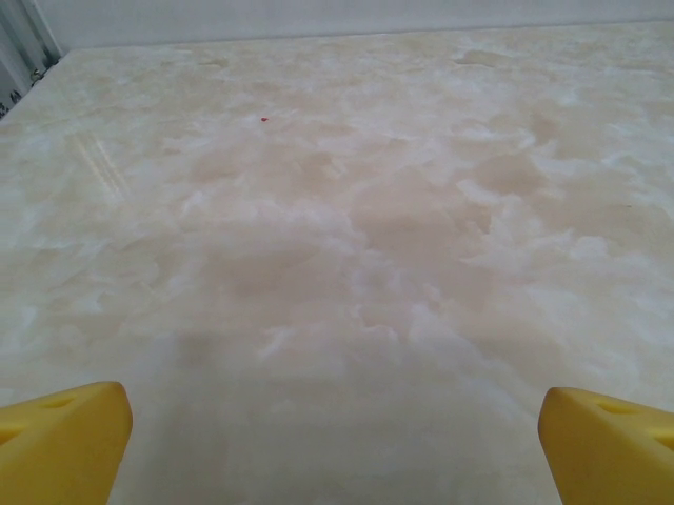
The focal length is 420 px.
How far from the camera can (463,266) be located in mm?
193

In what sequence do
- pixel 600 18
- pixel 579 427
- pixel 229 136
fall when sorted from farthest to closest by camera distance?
pixel 600 18, pixel 229 136, pixel 579 427

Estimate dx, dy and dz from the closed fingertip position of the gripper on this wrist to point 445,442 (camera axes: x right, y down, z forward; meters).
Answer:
(0.040, 0.031, 0.050)

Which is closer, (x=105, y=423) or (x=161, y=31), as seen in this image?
(x=105, y=423)

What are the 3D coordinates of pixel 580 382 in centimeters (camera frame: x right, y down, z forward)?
(9.4, 4.7, 15.4)

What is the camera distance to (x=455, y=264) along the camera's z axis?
0.194 metres

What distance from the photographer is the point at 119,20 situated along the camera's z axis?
40.6 centimetres

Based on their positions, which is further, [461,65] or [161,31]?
[161,31]

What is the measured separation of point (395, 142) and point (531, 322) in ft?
0.455

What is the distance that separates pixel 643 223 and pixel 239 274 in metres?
0.201

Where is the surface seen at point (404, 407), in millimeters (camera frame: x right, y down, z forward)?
(28, 56, 152)

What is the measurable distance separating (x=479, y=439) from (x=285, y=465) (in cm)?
6.8

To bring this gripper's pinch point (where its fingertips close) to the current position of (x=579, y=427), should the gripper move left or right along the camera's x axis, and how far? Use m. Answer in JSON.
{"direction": "right", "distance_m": 0.048}

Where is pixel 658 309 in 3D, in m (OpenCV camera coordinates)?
(0.138, 0.023, 0.172)

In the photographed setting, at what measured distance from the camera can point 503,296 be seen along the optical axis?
0.181 m

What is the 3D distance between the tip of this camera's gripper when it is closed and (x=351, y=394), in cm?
6.6

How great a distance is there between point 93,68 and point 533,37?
379mm

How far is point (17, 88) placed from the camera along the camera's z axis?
0.408 meters

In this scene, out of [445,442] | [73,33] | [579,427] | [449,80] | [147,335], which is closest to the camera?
[579,427]

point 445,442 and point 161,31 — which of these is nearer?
point 445,442

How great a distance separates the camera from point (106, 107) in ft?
1.021

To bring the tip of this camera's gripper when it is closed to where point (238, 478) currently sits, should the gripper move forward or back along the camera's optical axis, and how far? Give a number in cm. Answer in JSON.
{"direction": "forward", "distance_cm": 4.6}

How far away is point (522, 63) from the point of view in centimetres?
31.6

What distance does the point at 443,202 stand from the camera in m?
0.222

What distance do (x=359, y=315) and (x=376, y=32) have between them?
0.327 m

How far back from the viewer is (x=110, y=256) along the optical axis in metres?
0.211

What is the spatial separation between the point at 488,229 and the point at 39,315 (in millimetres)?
218
